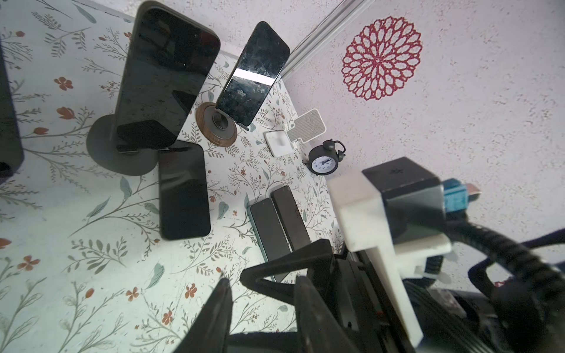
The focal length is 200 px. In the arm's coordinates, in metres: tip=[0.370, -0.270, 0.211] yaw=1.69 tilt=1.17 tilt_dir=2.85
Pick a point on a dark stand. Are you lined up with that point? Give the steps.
Dark stand: at (104, 153)
Going straight down, the gripper lands at: (136, 298)
Offset right in the image ≈ -0.081 m
Offset up in the image ≈ 0.148 m
Image right, in the arm's axes = (cos(yaw), sin(yaw)) = (cos(1.69), sin(1.69)) = (-0.119, 0.993)
Image up, in the arm's axes = (-sin(yaw), cos(yaw)) = (-0.993, -0.119)
Move = offset right × image right + offset up × image up = -0.081 × (-0.119, 0.993) + 0.148 × (-0.993, -0.119) = (-0.137, -0.098) m
Goal = tip + move = (0.370, -0.270) + (-0.137, -0.098) = (0.233, -0.368) m
Length of the move = √((-0.137)² + (-0.098)²) = 0.168 m
Lined up (within 0.02 m)? 0.168 ≥ 0.02, so no
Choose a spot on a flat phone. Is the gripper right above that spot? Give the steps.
Flat phone: at (183, 189)
Going straight down, the gripper lands at: (136, 298)
Offset right in the image ≈ 0.023 m
Offset up in the image ≈ 0.136 m
Image right, in the arm's axes = (cos(yaw), sin(yaw)) = (cos(1.69), sin(1.69)) = (-0.119, 0.993)
Image up, in the arm's axes = (-sin(yaw), cos(yaw)) = (-0.993, -0.119)
Move = offset right × image right + offset up × image up = 0.023 × (-0.119, 0.993) + 0.136 × (-0.993, -0.119) = (-0.138, 0.007) m
Goal = tip + move = (0.370, -0.270) + (-0.138, 0.007) = (0.232, -0.263) m
Length of the move = √((-0.138)² + 0.007²) = 0.138 m
Lined up (within 0.02 m)? 0.138 ≥ 0.02, so no
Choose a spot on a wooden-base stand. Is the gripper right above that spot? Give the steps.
Wooden-base stand: at (210, 139)
Going straight down, the gripper lands at: (136, 298)
Offset right in the image ≈ 0.053 m
Offset up in the image ≈ 0.245 m
Image right, in the arm's axes = (cos(yaw), sin(yaw)) = (cos(1.69), sin(1.69)) = (-0.119, 0.993)
Image up, in the arm's axes = (-sin(yaw), cos(yaw)) = (-0.993, -0.119)
Move = offset right × image right + offset up × image up = 0.053 × (-0.119, 0.993) + 0.245 × (-0.993, -0.119) = (-0.250, 0.023) m
Goal = tip + move = (0.370, -0.270) + (-0.250, 0.023) = (0.120, -0.247) m
Length of the move = √((-0.250)² + 0.023²) = 0.251 m
Lined up (within 0.02 m)? 0.251 ≥ 0.02, so no
